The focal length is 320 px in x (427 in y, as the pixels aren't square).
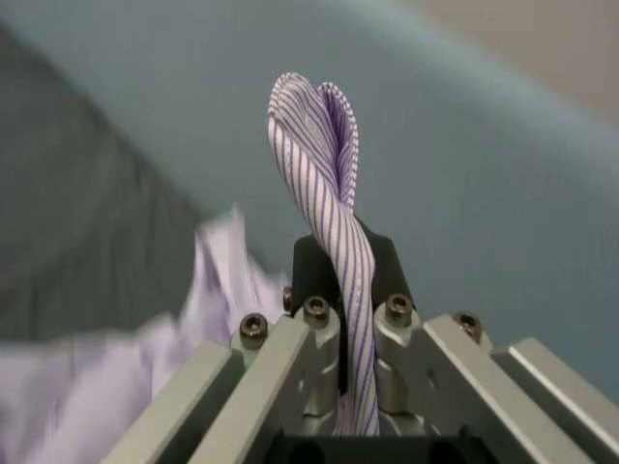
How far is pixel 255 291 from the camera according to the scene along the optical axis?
0.379 metres

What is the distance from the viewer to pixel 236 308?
1.164 feet
